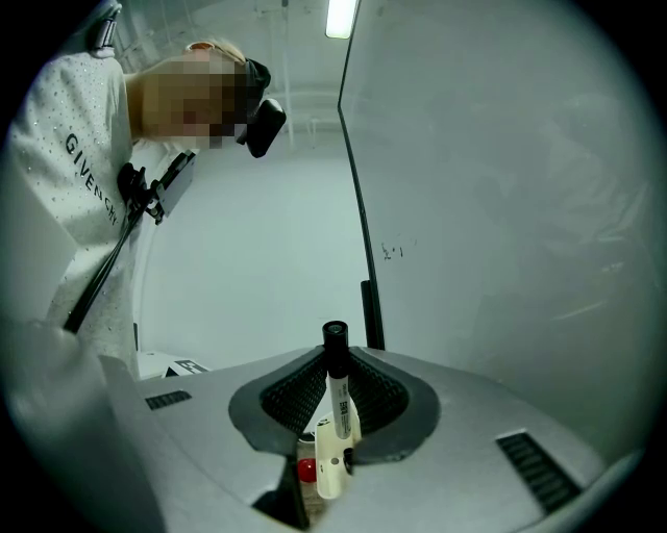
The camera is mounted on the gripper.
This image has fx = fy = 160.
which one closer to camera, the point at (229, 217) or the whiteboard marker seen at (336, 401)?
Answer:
The whiteboard marker seen at (336, 401).
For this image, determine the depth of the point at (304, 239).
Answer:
144.3 cm.
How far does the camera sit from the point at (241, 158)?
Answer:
165.1 cm.
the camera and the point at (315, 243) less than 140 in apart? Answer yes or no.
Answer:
Yes.
